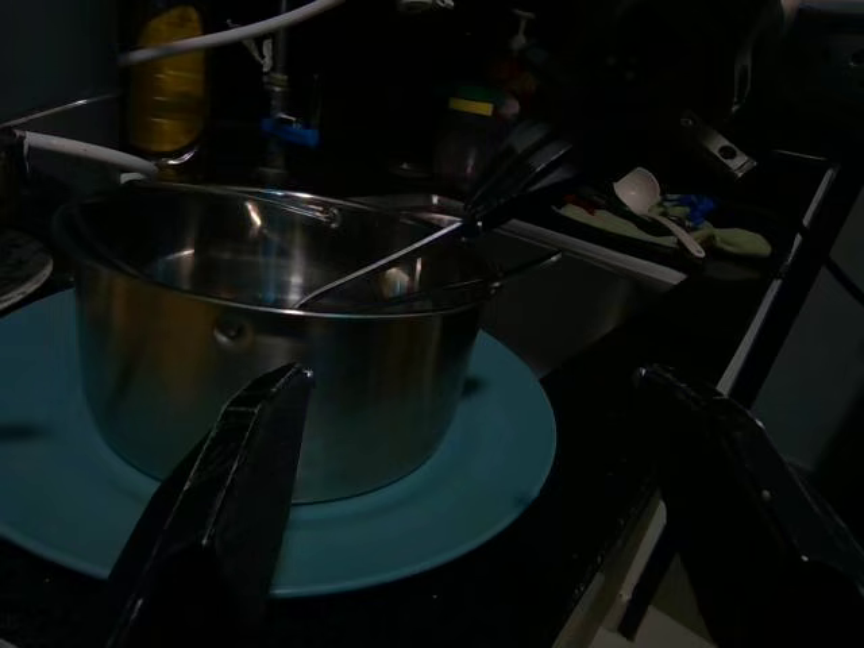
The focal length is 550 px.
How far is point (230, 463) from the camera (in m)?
0.073
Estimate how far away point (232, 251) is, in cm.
24.3
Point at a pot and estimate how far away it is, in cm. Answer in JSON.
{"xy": [220, 331], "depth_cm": 14.4}
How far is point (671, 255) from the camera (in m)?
0.693
